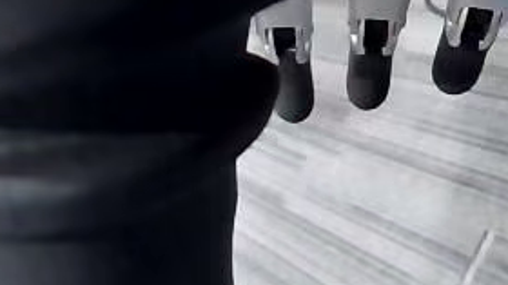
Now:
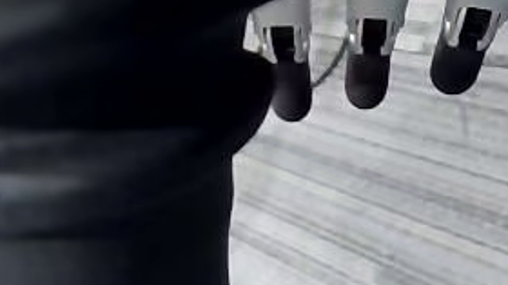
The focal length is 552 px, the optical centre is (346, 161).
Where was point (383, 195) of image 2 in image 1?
out of view
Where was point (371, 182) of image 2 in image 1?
out of view
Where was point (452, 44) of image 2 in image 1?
on the gripper
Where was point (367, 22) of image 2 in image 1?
on the gripper
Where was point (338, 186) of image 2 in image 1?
out of view
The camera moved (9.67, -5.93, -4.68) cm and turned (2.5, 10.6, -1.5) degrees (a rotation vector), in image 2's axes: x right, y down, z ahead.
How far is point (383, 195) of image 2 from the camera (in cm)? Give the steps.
In image 1: out of view, so can't triangulate
Depth ≈ 57.2 cm
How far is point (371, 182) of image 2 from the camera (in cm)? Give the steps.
In image 1: out of view, so can't triangulate
Depth ≈ 58.5 cm
